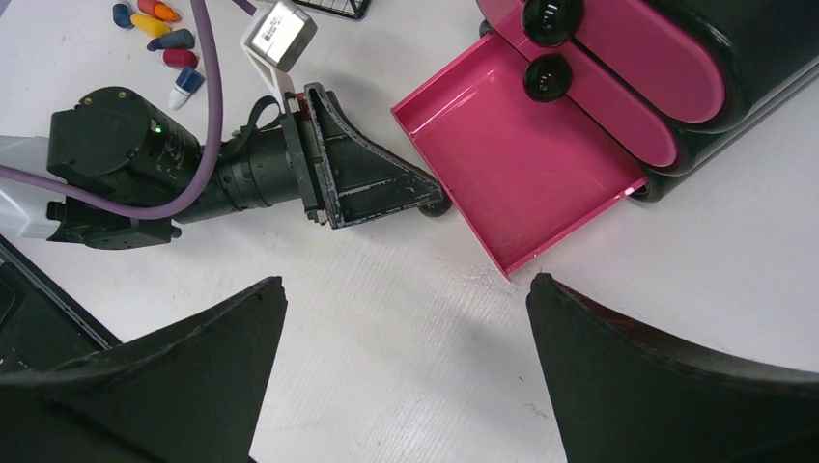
To push the round black knob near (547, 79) aside, should the gripper travel along the left or right part of the frame?
1) left
2) right

2

To set a sponge in the same half of the image as the round black knob, should the robot put it in the left or right half?
1) right
2) left

1

